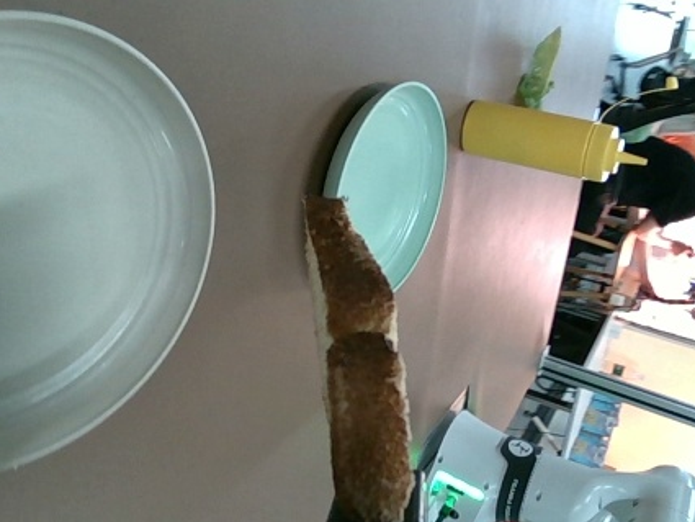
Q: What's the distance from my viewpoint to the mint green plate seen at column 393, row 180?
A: About 59.5 centimeters
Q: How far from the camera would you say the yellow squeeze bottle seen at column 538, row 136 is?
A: About 65.0 centimeters
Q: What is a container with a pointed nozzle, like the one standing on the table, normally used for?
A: It is normally used for squeezing out sauces or condiments such as mustard.
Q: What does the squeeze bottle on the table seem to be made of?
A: Plastic
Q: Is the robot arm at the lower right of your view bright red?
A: No, the robot arm is mostly white, with a black band and a green light.
